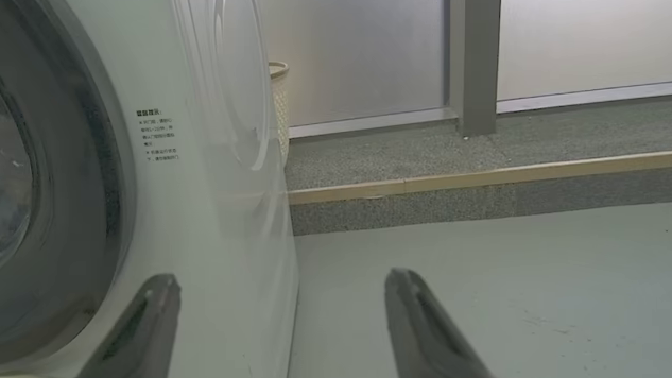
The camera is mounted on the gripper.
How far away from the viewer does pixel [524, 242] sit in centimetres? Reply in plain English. That's 113.7cm.
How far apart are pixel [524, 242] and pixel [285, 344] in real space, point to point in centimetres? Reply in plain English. Around 61.2cm, point to point.
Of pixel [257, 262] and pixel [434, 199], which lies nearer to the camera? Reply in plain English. Pixel [257, 262], by the look of it.
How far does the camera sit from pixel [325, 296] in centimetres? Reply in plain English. Maybe 101.4cm.
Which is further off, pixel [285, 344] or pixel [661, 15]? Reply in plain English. Pixel [661, 15] is further away.
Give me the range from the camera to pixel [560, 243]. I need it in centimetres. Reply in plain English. Close to 111.7cm.
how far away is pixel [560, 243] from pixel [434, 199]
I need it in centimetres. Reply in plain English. Close to 27.4cm.
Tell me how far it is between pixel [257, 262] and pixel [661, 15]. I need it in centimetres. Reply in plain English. 131.0cm
